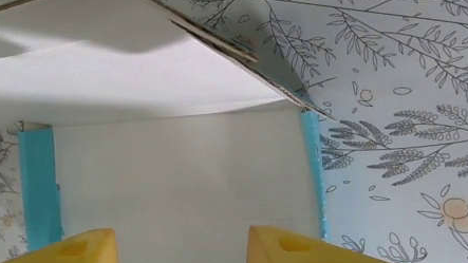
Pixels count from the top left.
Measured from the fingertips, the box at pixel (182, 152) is 6.7 in away.
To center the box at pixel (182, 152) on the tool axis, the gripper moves 0.1 in to the right and 3.0 in down.
